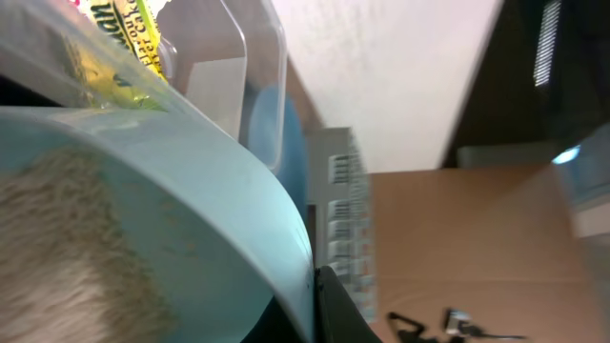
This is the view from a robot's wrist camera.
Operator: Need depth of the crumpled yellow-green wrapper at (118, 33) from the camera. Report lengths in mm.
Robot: 157
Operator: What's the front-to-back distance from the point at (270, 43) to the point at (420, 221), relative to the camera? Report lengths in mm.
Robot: 921
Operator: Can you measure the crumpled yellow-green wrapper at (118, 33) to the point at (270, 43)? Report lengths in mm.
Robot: 120
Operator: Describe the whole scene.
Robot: A pale blue, rounded, rimmed object fills the lower left, very close to the camera, with a brown patch on it. Behind it are clear plastic edges and a yellow item with dark markings. The background is blurred and stretched, with a pale ridged object and brown surfaces.
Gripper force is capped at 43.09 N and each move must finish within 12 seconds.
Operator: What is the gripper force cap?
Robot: 43.09 N
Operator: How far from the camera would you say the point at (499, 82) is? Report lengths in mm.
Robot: 756
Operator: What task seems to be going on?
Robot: Possibly handling or sorting household items
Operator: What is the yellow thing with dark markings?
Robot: A printed wrapper or packet
